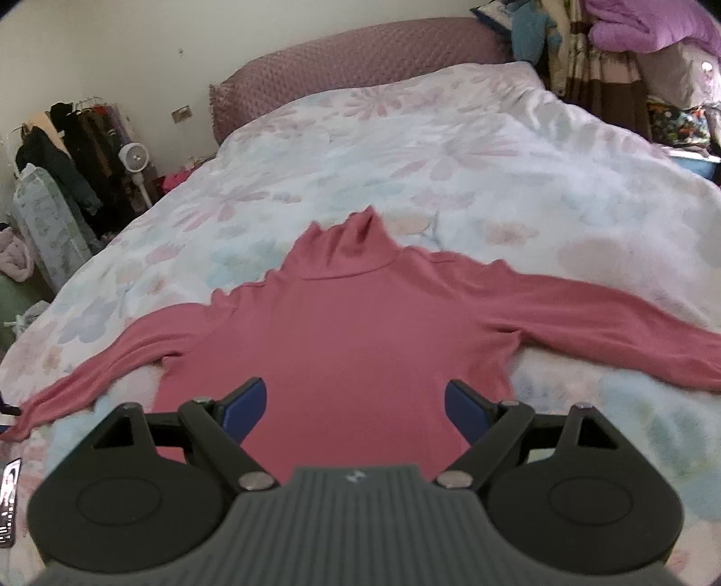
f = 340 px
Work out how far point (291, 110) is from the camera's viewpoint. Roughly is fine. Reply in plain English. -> Close to 1.5 m.
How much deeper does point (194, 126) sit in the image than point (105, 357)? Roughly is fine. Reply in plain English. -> 1.7 m.
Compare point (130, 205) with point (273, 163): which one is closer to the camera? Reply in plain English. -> Point (273, 163) sits closer.
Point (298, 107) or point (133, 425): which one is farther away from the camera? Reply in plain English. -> Point (298, 107) is the more distant one.
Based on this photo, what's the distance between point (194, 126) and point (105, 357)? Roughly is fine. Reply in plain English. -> That's roughly 2.3 m.
